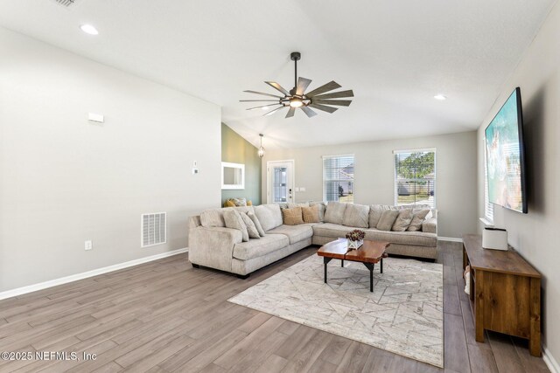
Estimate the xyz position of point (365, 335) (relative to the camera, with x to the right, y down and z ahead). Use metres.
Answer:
(0.71, 1.25, 2.24)

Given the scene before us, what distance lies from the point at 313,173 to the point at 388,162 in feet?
6.73

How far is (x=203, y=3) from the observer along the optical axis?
107 inches

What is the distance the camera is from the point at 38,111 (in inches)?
130

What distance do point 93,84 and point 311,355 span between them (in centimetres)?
437

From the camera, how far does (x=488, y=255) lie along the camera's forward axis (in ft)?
8.15

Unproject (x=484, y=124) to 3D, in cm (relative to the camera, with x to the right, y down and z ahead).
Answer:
(368, -112, 483)

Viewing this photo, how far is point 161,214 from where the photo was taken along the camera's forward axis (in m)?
4.73

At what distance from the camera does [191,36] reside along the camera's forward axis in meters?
3.27

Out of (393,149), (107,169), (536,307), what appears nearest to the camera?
(536,307)

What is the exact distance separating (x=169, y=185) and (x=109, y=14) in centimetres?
270

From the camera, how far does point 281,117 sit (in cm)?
632

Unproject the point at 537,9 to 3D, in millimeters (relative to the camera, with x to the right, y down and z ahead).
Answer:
(1910, -1317, 1986)

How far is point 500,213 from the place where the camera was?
3.42 m

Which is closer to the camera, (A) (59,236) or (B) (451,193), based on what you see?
(A) (59,236)

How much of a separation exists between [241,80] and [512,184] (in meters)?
3.90

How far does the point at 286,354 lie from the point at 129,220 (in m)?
3.39

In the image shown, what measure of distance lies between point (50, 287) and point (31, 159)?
1.60 metres

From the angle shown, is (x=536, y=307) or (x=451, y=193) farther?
(x=451, y=193)

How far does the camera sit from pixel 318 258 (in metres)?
4.63

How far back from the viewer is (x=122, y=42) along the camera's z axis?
3.41 meters

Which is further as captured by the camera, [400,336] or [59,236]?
[59,236]

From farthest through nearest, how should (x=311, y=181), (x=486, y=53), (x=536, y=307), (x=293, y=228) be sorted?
(x=311, y=181) > (x=293, y=228) > (x=486, y=53) > (x=536, y=307)
